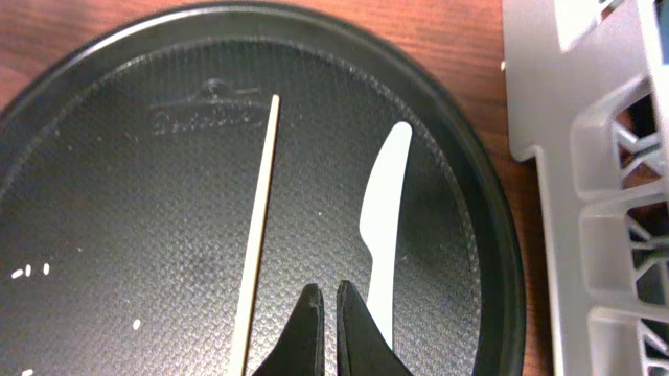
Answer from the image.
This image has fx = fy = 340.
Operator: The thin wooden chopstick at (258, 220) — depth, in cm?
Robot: About 21.4 cm from the camera.
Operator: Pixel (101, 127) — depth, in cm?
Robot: About 24.4 cm from the camera.
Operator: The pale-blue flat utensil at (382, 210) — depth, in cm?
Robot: About 20.8 cm from the camera.
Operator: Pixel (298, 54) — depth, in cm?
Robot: About 24.0 cm from the camera.
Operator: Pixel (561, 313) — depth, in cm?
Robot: About 16.3 cm from the camera.
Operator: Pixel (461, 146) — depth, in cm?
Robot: About 20.8 cm from the camera.
